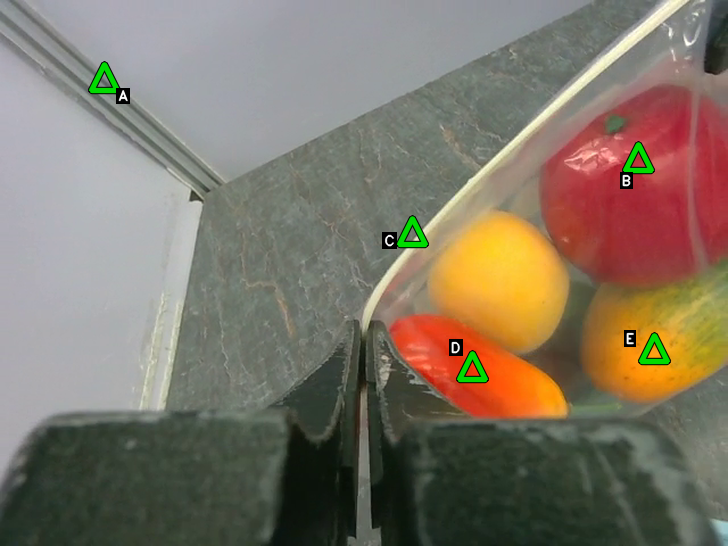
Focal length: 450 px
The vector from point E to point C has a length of 28 cm.
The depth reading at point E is 19 cm.
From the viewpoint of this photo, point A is 55 cm away.
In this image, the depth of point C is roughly 45 cm.
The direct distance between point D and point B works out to 10 cm.
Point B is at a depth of 16 cm.
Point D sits 16 cm from the camera.
